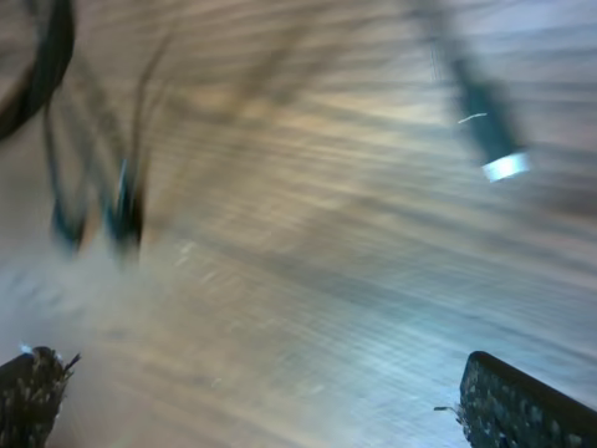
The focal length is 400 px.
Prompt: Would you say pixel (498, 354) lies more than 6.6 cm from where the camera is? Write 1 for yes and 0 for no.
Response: 1

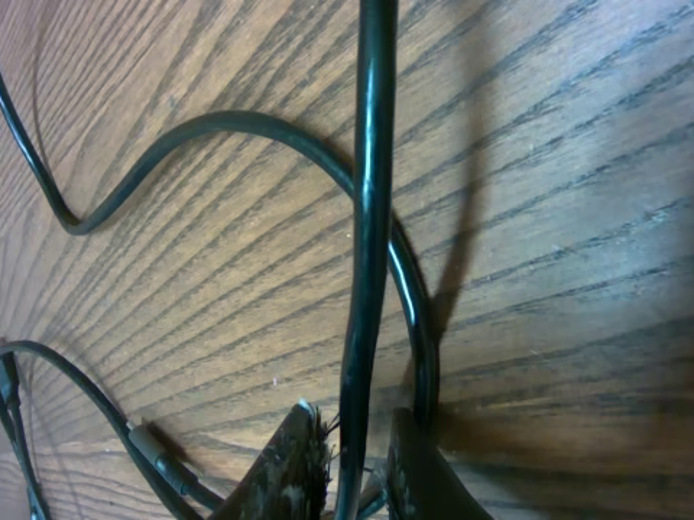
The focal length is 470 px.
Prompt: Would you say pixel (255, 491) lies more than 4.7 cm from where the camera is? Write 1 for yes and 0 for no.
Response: 1

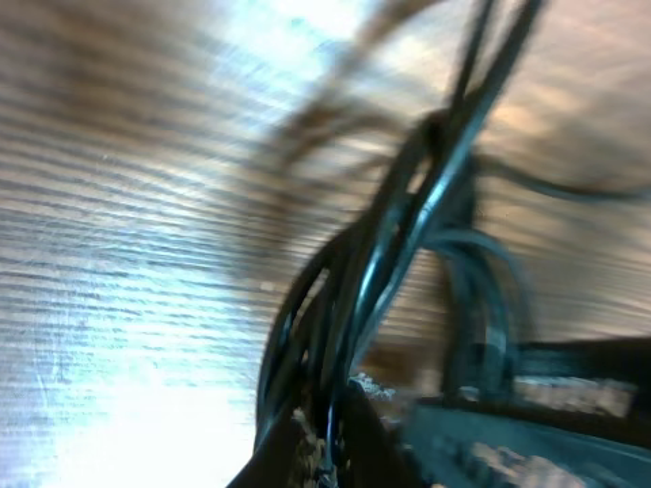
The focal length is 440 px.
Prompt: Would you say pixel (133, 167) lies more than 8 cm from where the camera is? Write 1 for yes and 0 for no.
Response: 1

